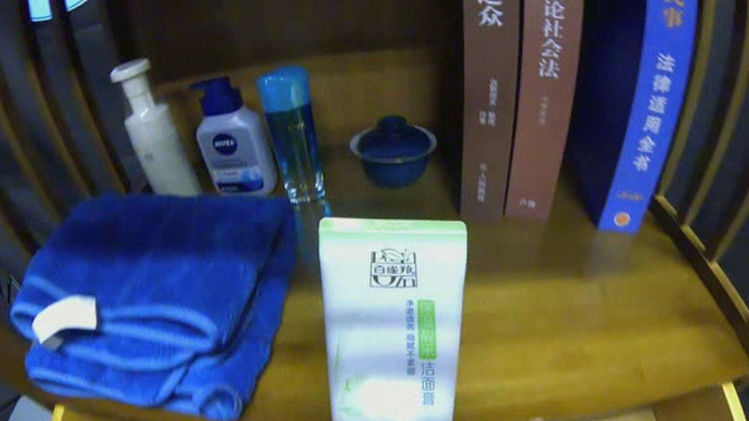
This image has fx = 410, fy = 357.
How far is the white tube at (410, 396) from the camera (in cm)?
11.9
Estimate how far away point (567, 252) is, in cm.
26.4
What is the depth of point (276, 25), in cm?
32.3
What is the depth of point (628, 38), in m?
0.20
